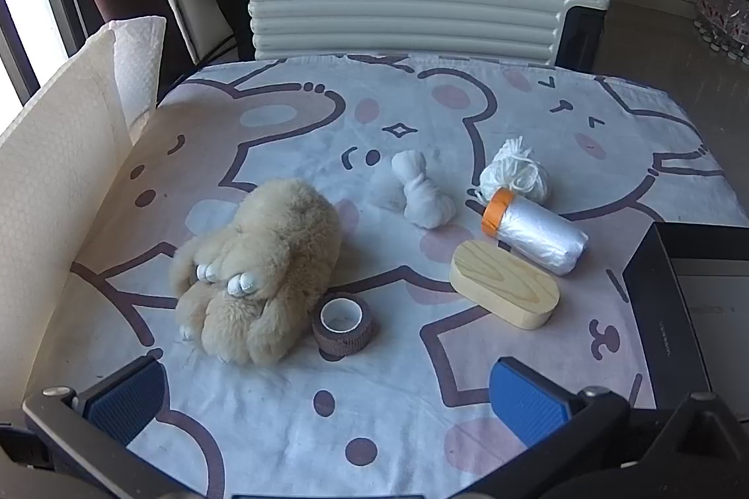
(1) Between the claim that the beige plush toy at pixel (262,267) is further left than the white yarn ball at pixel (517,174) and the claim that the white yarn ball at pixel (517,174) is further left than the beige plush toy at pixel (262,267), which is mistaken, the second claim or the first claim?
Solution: The second claim
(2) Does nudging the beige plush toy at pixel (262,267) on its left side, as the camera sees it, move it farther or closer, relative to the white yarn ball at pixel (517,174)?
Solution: Closer
